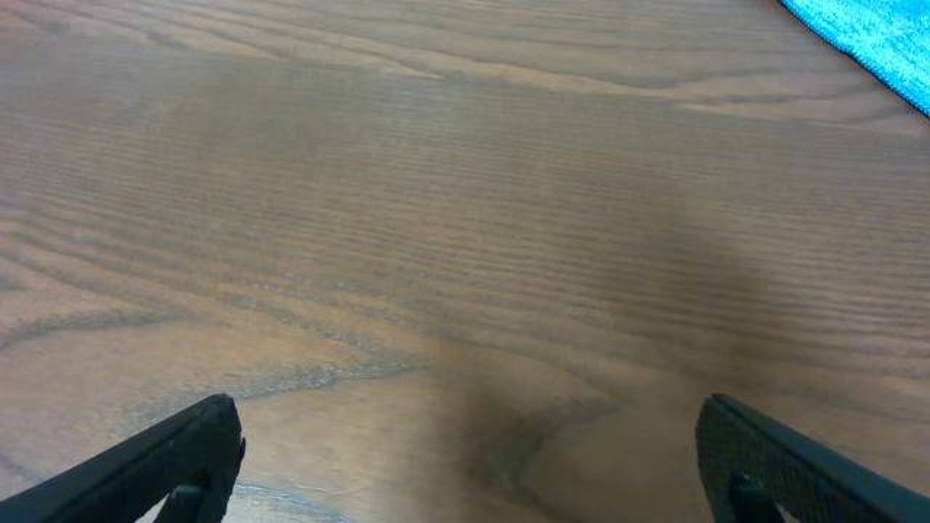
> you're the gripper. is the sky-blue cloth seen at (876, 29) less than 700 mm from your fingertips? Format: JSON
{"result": true}
